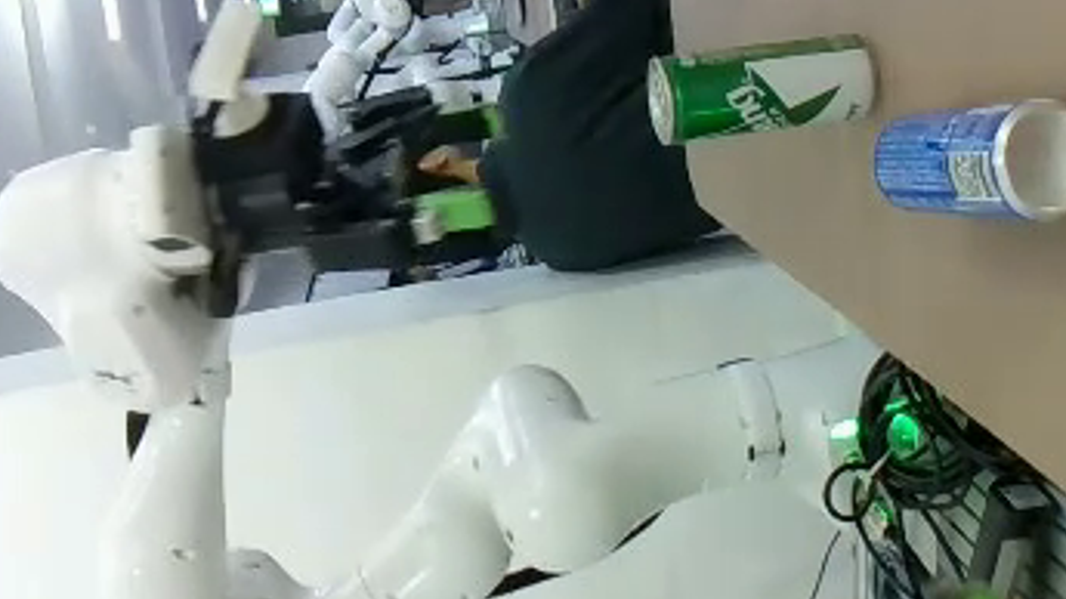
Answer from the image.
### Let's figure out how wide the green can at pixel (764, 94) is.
5 cm.

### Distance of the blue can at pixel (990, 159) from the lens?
45 cm.

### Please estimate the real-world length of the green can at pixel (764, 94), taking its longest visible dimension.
14 cm.

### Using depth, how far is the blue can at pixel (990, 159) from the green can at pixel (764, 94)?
21 cm.

